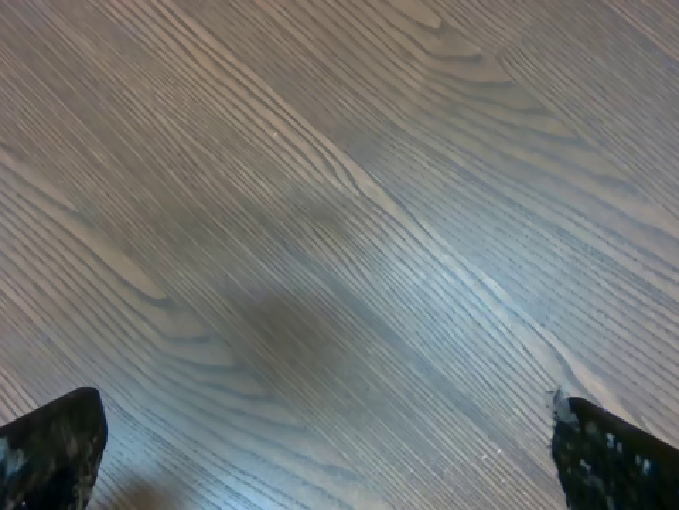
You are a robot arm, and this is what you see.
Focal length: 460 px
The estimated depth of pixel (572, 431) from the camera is 90 mm.
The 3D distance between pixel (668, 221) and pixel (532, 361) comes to 140 mm.
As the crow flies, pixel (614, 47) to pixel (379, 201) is 207 mm.
